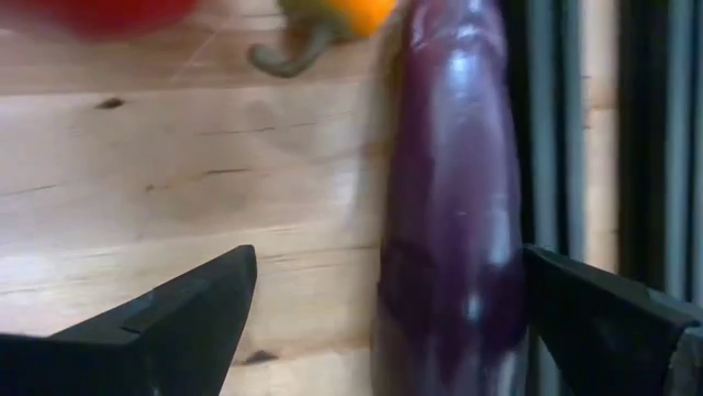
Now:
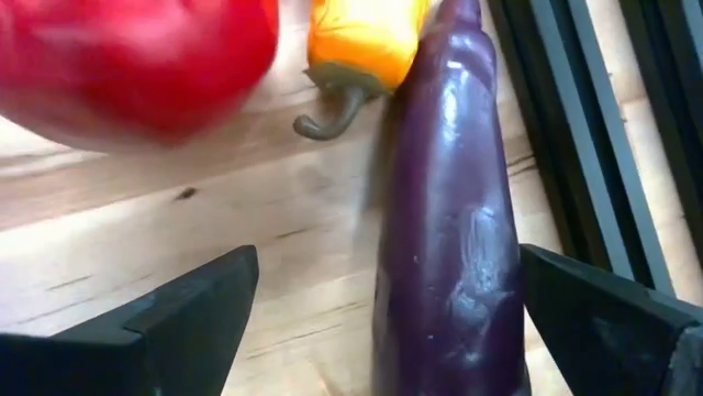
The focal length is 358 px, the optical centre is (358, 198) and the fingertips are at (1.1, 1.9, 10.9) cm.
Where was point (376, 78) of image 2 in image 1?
[346, 19]
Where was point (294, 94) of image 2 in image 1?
[257, 17]
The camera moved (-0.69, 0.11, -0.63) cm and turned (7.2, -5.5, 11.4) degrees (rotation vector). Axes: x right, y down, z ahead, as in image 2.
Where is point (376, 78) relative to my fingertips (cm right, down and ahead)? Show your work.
Match in image 1: (346, 19)
Lens distortion: small
Without the rotation = (346, 19) rotated by (-7.2, 5.5, -11.4) degrees = (351, 75)
Parallax in x = 351 - 376 = -25 px
Pixels from centre = 351 - 358 = -7 px
Depth = (focal length × move right - pixels from centre × move ahead) / parallax = (358 × (-0.69) - (-7) × (-0.63)) / (-25) = (-247.02 - 4.41) / (-25) = -251.43 / (-25) = 10.1 cm
Right of the camera = (x - centre x) × depth / focal length = (376 - 358) × 10.1 / 358 = 0.5 cm
Down from the camera = (y - centre y) × depth / focal length = (78 - 198) × 10.1 / 358 = -3.4 cm
Offset = (right, down, depth) - fingertips = (0.5, -3.4, 10.1) - (1.1, 1.9, 10.9) = (-0.6, -5.3, -0.8) cm
Would the fingertips close on that exact spot? no
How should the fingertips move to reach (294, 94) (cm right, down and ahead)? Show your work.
Match in image 1: (257, 17)
Lens distortion: small
Without the rotation = (257, 17) rotated by (-7.2, 5.5, -11.4) degrees = (270, 92)
Parallax in x = 270 - 294 = -24 px
Pixels from centre = 270 - 358 = -88 px
Depth = (focal length × move right - pixels from centre × move ahead) / parallax = (358 × (-0.69) - (-88) × (-0.63)) / (-24) = (-247.02 - 55.44) / (-24) = -302.46 / (-24) = 12.6 cm
Right of the camera = (x - centre x) × depth / focal length = (294 - 358) × 12.6 / 358 = -2.3 cm
Down from the camera = (y - centre y) × depth / focal length = (94 - 198) × 12.6 / 358 = -3.7 cm
Offset = (right, down, depth) - fingertips = (-2.3, -3.7, 12.6) - (1.1, 1.9, 10.9) = (-3.4, -5.6, 1.7) cm
Would the fingertips close on that exact spot? no
